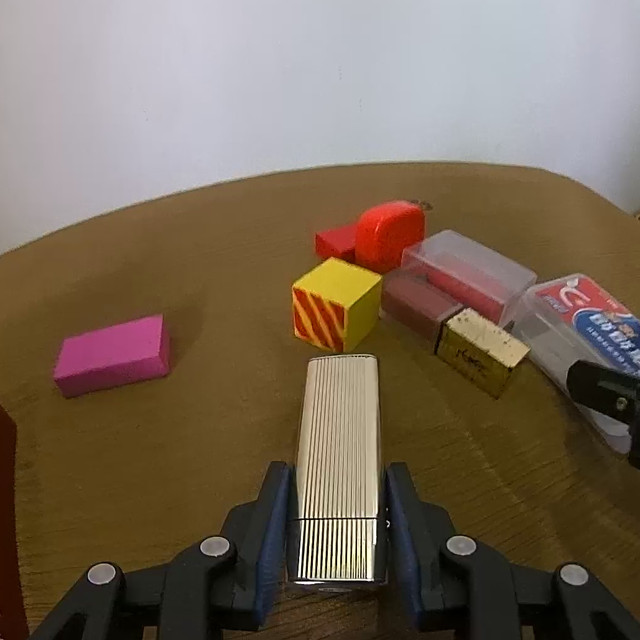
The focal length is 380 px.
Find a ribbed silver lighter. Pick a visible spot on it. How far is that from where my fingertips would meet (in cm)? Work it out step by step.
Where the fingertips would meet: pixel (339, 475), depth ≈ 13.1 cm
Ribbed silver lighter: pixel (339, 452), depth ≈ 11.1 cm
Ahead = object depth - fingertip depth = 11.1 - 13.1 = -2.0 cm
Right of the fingertips ≈ 0.0 cm
Down from the fingertips ≈ -1.2 cm
Straight-line distance = √(ahead² + right² + down²) = √((-2.0)² + 0.0² + (-1.2)²) = 2.3 cm
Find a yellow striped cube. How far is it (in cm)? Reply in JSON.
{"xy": [336, 305], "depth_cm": 15.3}
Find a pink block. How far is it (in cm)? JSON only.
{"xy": [113, 354], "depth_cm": 14.9}
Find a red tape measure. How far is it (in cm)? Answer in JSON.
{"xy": [389, 233], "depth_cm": 18.5}
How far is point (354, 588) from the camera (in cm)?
9.1
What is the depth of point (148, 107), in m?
0.260
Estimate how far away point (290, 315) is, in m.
0.191
